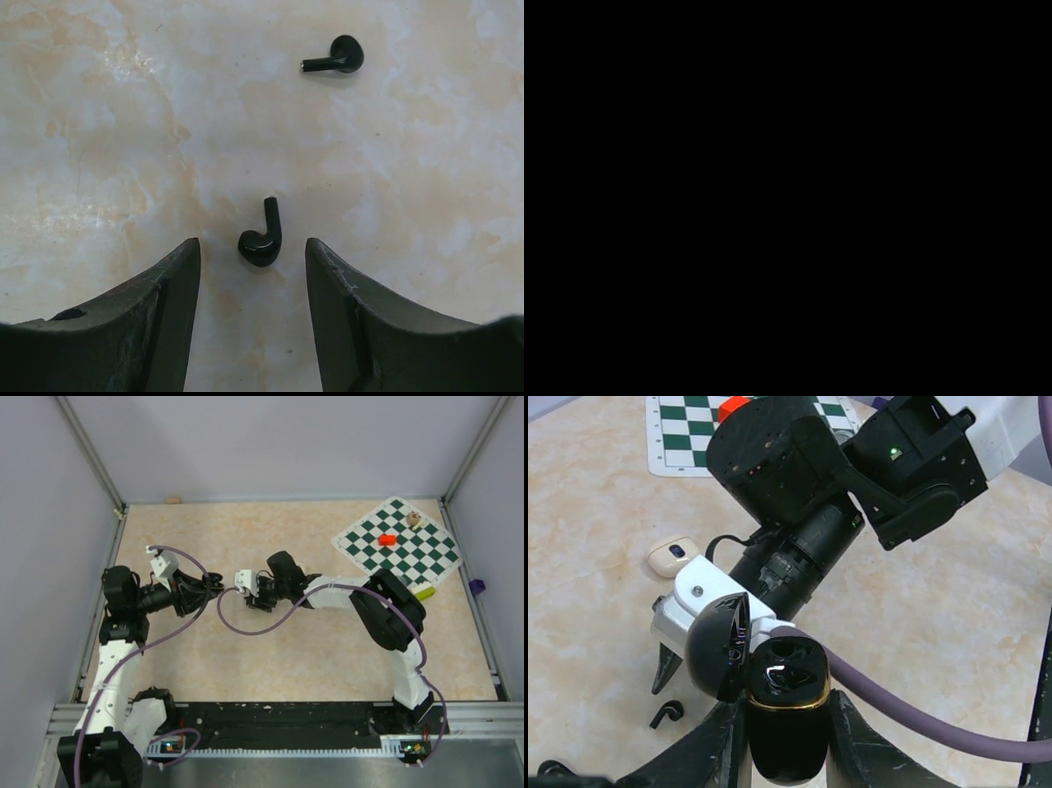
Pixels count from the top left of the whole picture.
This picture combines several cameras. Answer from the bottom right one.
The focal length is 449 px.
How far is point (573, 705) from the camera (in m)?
0.377
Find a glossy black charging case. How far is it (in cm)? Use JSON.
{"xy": [787, 742], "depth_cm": 11.3}
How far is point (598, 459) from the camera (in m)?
0.564
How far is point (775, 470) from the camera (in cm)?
24.6
